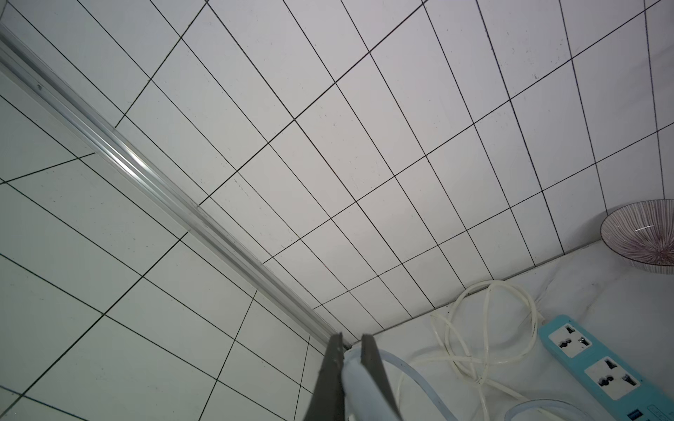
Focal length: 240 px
Q: Which one is closer to the lens, the spot at (259, 355) or the spot at (91, 395), in this image?
A: the spot at (91, 395)
Q: Please verify whether the lens is less than 90cm from the spot at (524, 326). Yes or no?
A: yes
Q: Is the spot at (402, 158) more distant from the camera than 20cm? Yes or no?
A: yes
